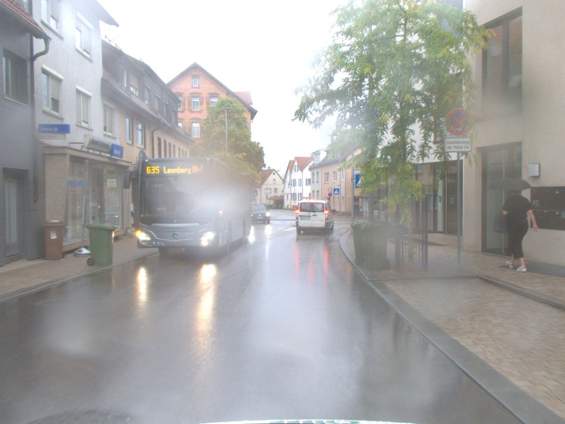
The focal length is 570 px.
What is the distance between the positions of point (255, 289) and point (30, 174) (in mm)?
8472

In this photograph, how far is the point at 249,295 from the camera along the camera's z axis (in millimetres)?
9937

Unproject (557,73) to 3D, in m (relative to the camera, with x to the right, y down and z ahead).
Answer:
(6.16, -2.96, 12.76)

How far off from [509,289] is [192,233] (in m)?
9.71

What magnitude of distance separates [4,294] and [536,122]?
12.0 metres

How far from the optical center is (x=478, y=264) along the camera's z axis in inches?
511

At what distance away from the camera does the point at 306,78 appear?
13.1 m

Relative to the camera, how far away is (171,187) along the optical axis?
17481 millimetres

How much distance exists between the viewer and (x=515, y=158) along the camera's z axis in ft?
47.4

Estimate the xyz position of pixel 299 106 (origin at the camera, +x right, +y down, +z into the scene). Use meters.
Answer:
(0.39, -2.27, 12.82)

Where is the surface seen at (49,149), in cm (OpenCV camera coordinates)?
(-687, -176, 1682)

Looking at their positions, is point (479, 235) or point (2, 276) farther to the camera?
point (479, 235)

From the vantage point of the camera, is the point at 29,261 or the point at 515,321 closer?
the point at 515,321

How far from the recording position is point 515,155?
1609 cm

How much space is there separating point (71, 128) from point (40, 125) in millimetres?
3382

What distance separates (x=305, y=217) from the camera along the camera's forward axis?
31231 mm

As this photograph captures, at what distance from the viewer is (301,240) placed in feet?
103

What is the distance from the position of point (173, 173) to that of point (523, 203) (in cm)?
1003

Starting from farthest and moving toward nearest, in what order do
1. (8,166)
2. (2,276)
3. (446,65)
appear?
(8,166)
(2,276)
(446,65)

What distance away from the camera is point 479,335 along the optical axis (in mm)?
6791

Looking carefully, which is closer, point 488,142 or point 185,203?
point 488,142

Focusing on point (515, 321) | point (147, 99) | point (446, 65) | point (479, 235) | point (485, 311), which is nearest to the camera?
point (515, 321)

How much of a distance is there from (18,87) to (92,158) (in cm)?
412
